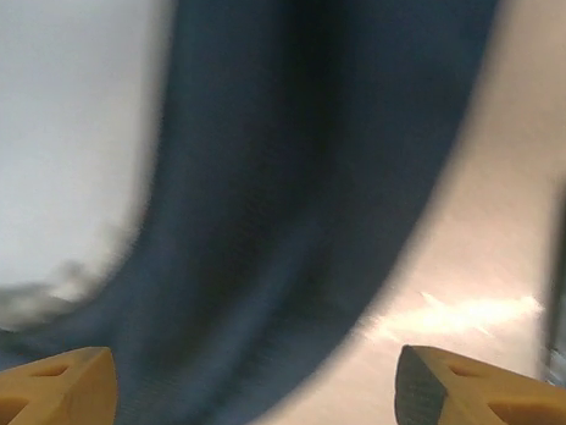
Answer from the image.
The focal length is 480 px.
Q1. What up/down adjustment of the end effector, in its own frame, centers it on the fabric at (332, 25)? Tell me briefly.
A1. Move 5.9 centimeters up.

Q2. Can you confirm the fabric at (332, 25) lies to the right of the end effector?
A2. yes

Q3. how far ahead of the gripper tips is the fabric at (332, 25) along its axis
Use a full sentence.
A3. For the fingertips to be even with the fabric at (332, 25), the arm must advance 6.4 centimeters.

